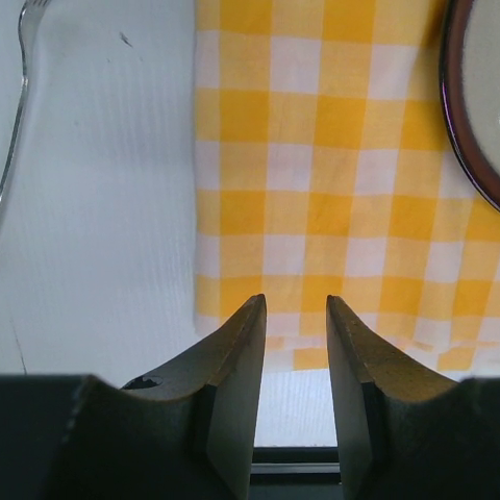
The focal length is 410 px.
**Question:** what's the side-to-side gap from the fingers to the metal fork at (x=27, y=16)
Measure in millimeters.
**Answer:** left 127 mm

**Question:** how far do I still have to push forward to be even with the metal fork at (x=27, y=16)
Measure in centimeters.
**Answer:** 12.7 cm

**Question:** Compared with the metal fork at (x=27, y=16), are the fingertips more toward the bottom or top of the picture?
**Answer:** bottom

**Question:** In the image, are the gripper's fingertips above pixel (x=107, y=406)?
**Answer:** yes

